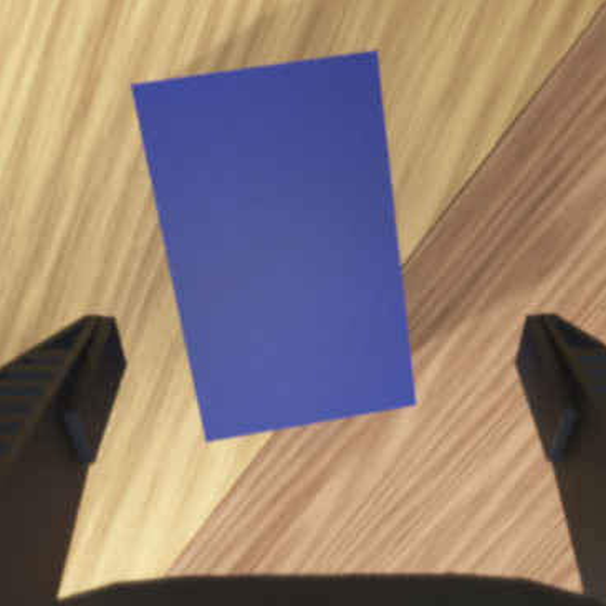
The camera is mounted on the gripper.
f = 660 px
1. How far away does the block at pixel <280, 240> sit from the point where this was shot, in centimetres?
15 cm
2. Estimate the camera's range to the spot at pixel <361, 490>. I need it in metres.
0.21 m
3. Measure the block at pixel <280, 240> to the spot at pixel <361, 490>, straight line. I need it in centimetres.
9 cm
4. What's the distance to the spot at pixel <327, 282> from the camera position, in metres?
0.16 m
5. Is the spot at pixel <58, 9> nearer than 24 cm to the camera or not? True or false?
true
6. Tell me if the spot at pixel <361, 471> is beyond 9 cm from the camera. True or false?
true
